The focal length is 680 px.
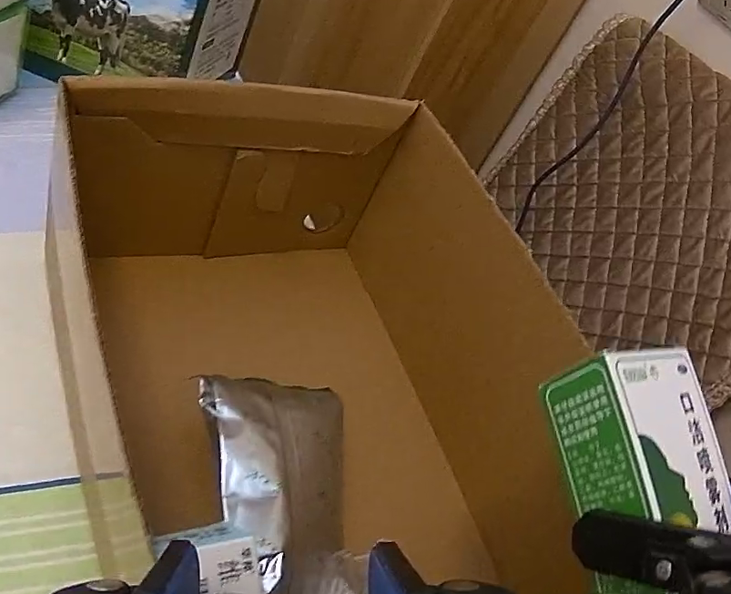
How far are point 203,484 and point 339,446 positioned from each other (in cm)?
7.1

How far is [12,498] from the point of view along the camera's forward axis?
0.28 m

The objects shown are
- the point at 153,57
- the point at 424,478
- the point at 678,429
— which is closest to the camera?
the point at 678,429

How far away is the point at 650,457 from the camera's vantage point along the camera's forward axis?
0.19 m

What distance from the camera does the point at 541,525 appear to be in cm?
32.5

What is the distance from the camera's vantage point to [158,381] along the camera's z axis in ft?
1.15

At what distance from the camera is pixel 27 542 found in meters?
0.27

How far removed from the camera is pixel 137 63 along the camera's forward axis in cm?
46.3

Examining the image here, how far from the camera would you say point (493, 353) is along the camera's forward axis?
1.173 ft

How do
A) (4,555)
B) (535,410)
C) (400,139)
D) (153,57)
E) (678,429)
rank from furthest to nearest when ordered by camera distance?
(153,57) > (400,139) > (535,410) > (4,555) > (678,429)

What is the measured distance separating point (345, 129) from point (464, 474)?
0.21 metres

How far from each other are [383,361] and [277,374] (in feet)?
0.24

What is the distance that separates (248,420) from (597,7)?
0.76 m

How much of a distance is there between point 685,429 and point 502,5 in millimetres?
691

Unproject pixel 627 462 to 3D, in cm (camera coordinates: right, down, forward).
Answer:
(7.8, 4.6, 18.5)

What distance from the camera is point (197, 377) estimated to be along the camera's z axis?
0.36m

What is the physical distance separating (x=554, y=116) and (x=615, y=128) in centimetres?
8.2

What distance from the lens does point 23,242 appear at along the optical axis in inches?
14.84

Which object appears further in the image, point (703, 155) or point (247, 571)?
point (703, 155)

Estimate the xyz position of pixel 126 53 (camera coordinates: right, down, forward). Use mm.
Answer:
(-171, -185, 460)

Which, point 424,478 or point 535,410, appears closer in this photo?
point 535,410

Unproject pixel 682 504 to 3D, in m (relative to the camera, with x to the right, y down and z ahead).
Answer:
(0.099, 0.060, 0.186)
